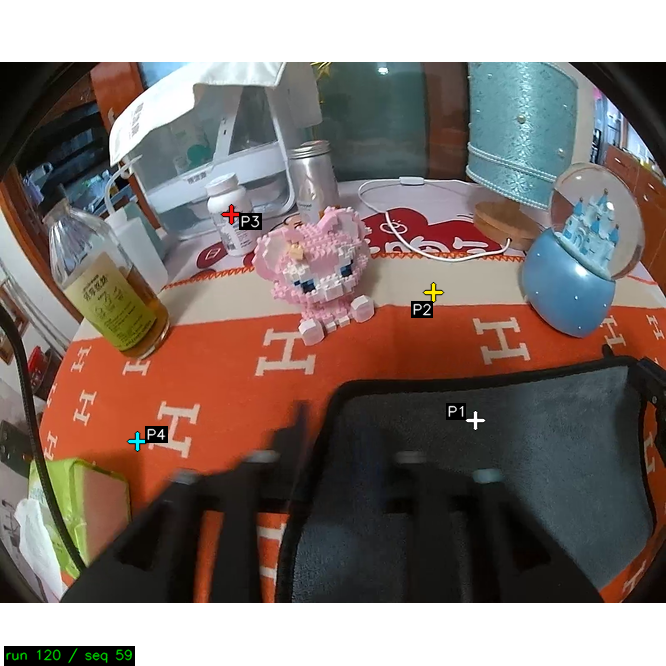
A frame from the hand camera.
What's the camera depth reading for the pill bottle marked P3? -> 24.6 centimeters
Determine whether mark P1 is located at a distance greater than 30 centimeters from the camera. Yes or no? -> no
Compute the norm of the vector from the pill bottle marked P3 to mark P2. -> 22.9 centimeters
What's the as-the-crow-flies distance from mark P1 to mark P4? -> 26.3 centimeters
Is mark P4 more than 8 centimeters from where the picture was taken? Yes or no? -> yes
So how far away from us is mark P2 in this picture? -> 21.1 centimeters
